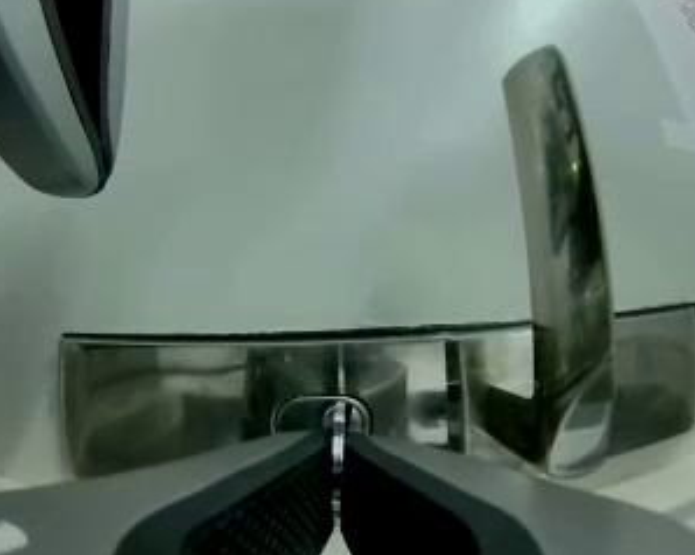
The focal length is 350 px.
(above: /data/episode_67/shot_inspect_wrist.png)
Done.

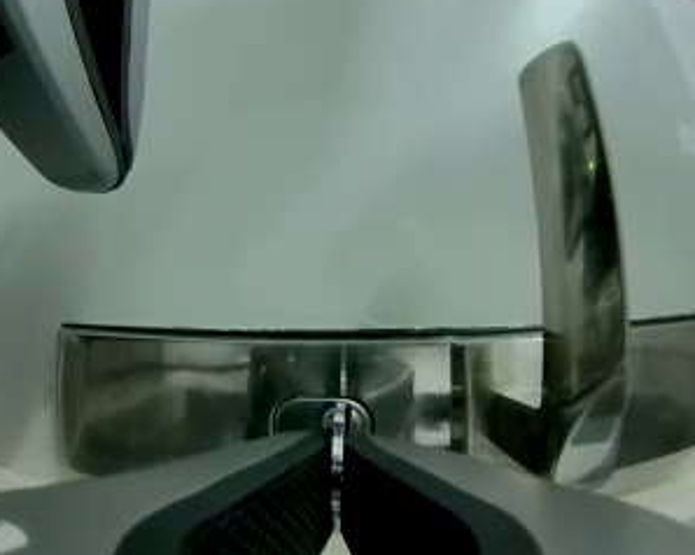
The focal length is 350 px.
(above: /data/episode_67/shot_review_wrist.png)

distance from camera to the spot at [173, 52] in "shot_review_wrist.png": 16.9 centimeters.
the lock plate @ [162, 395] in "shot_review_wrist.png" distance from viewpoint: 13.5 centimeters.
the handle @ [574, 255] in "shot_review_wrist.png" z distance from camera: 8.6 centimeters.
